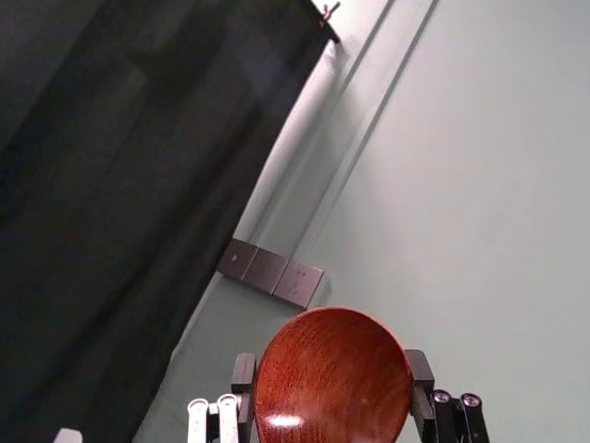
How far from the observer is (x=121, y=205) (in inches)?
33.52

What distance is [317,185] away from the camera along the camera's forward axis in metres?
1.002

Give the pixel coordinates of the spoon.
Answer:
(334, 381)

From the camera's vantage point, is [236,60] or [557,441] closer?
[557,441]

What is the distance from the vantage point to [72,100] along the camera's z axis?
2.419 ft

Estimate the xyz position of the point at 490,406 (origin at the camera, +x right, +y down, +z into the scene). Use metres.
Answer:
(0.311, 0.295, 0.666)

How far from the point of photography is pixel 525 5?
37.09 inches

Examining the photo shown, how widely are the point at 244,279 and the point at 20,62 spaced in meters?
0.568

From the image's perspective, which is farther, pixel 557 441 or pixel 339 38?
pixel 339 38

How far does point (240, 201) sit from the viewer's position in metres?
1.018

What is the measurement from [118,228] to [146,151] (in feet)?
0.554

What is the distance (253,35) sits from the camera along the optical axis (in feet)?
3.174

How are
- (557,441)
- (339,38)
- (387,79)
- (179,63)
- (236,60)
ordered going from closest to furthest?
(557,441) < (179,63) < (236,60) < (387,79) < (339,38)

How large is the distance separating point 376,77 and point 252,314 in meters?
0.659

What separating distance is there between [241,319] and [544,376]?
0.583 m

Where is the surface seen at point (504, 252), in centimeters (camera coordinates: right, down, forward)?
(38.0, 5.6, 75.6)

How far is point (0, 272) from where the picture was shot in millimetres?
747

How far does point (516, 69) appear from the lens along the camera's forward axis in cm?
89.1
